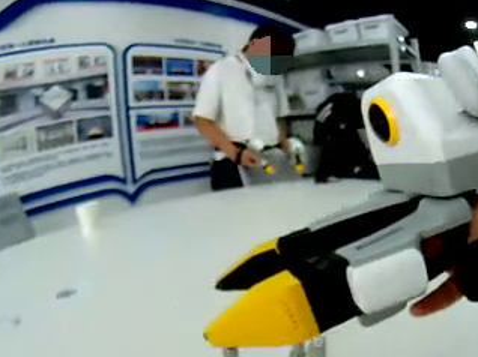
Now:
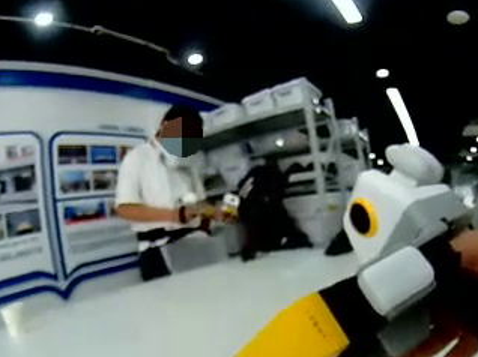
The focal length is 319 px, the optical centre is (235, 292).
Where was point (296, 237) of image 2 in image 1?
[369, 168]
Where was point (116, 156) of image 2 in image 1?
[193, 69]
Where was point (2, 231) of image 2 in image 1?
[72, 136]
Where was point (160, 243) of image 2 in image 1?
[235, 156]
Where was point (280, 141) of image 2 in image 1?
[361, 72]
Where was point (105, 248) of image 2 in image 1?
[178, 156]
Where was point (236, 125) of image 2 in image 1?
[318, 50]
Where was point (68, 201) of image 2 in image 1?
[141, 109]
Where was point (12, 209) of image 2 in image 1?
[84, 115]
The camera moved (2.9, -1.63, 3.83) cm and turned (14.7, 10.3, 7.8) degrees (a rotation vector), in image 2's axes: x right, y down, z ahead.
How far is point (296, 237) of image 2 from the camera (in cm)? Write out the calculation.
Match in image 1: (369, 168)
Lens distortion: too large to triangulate
Depth by eye ≈ 243.7 cm
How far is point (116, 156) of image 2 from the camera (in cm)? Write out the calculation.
Match in image 1: (193, 69)
Lens distortion: too large to triangulate
Depth by eye ≈ 236.1 cm
